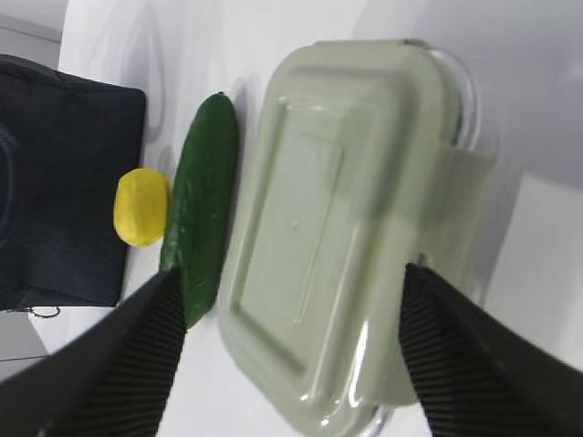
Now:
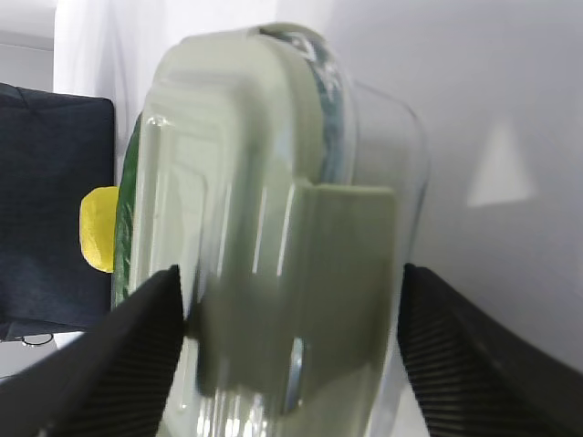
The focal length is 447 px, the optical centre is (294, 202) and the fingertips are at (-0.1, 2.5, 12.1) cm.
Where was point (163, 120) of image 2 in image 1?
[295, 103]
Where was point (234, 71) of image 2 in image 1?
[389, 69]
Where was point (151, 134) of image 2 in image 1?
[279, 114]
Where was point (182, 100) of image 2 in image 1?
[322, 85]
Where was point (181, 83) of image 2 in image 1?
[320, 76]
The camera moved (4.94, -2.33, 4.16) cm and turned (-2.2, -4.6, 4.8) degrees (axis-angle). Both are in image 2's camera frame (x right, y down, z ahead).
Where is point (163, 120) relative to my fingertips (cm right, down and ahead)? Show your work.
In image 1: (295, 103)
Lens distortion: small
Corrected for the turn = (295, 103) rotated by (2.2, 4.6, -4.8) degrees = (322, 83)
Shift in x = 322 - 163 = 159 px
Pixels from centre = 322 - 294 = 28 px
Depth = (focal length * move right - pixels from centre * move ahead) / shift = (447 * 4.94 - 28 * 4.16) / 159 = (2208.18 - 116.48) / 159 = 2091.7 / 159 = 13.2 cm
Right of the camera = (x - centre x) * depth / focal length = (163 - 294) * 13.2 / 447 = -3.9 cm
Down from the camera = (y - centre y) * depth / focal length = (120 - 202) * 13.2 / 447 = -2.4 cm
From the fingertips = (right, down, depth) - fingertips = (-3.9, -2.4, 13.2) - (-0.1, 2.5, 12.1) = (-3.8, -4.9, 1.1) cm
Would the fingertips close on that exact spot? no
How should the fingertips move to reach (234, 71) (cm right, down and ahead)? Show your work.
In image 1: (389, 69)
Lens distortion: small
Corrected for the turn = (389, 69) rotated by (2.2, 4.6, -4.8) degrees = (416, 38)
Shift in x = 416 - 234 = 182 px
Pixels from centre = 416 - 294 = 122 px
Depth = (focal length * move right - pixels from centre * move ahead) / shift = (447 * 4.94 - 122 * 4.16) / 182 = (2208.18 - 507.52) / 182 = 1700.66 / 182 = 9.3 cm
Right of the camera = (x - centre x) * depth / focal length = (234 - 294) * 9.3 / 447 = -1.2 cm
Down from the camera = (y - centre y) * depth / focal length = (71 - 202) * 9.3 / 447 = -2.7 cm
From the fingertips = (right, down, depth) - fingertips = (-1.2, -2.7, 9.3) - (-0.1, 2.5, 12.1) = (-1.1, -5.2, -2.8) cm
Would the fingertips close on that exact spot? no
